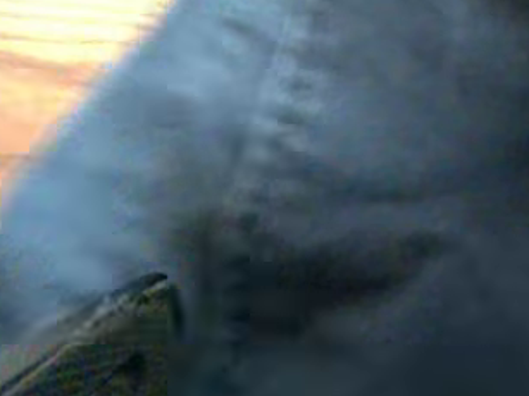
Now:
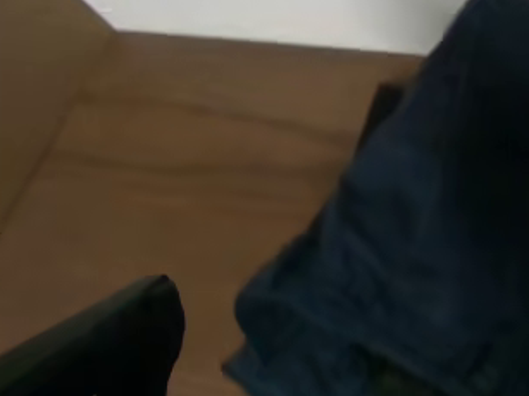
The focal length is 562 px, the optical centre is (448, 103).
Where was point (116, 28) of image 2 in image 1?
out of view
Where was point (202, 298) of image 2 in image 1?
out of view
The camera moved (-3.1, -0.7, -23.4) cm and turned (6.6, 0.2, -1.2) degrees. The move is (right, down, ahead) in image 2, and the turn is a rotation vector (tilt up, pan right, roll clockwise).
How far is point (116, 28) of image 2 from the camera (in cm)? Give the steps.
In image 1: out of view, so can't triangulate
Depth ≈ 56.3 cm
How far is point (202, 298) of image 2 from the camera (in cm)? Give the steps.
In image 1: out of view, so can't triangulate
Depth ≈ 42.2 cm
